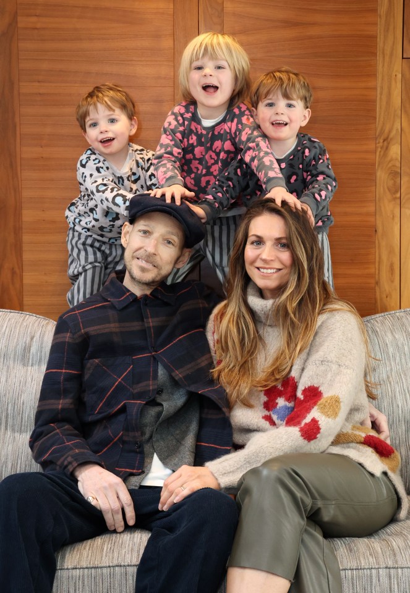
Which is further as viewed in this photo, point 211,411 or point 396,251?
point 396,251

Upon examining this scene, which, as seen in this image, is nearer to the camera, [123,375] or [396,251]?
[123,375]

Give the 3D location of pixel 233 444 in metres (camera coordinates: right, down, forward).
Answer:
(0.08, 0.44, 1.82)

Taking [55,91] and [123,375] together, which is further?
[55,91]

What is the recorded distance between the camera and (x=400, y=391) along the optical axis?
203 cm

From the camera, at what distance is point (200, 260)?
7.96ft

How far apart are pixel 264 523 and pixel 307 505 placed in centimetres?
13

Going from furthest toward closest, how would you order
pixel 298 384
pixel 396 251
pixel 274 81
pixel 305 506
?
pixel 396 251
pixel 274 81
pixel 298 384
pixel 305 506

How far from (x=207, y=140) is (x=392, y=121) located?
0.82 m

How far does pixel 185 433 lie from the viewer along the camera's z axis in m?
1.81

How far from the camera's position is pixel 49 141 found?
2.52 meters

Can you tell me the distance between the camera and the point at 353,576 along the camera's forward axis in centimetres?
145

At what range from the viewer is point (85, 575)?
145cm

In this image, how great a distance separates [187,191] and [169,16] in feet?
3.03

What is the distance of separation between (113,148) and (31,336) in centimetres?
77

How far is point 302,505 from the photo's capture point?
4.65ft

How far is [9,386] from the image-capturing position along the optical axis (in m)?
2.02

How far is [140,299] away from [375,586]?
1.01 m

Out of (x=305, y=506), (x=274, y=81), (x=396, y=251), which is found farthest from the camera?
(x=396, y=251)

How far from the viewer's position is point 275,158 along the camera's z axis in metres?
2.23

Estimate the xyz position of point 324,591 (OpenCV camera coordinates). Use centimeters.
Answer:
(26, 65, 135)

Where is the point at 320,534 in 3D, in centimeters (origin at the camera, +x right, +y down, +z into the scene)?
(27, 56, 145)

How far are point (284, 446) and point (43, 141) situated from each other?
164 centimetres
